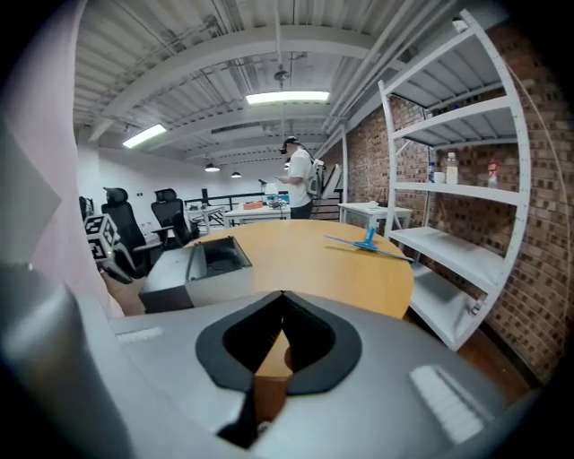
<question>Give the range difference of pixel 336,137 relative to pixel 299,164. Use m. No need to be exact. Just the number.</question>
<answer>1.4</answer>
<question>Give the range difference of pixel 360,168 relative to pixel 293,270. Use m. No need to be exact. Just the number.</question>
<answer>1.7</answer>
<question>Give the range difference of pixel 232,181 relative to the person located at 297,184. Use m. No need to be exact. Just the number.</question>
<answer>3.0</answer>
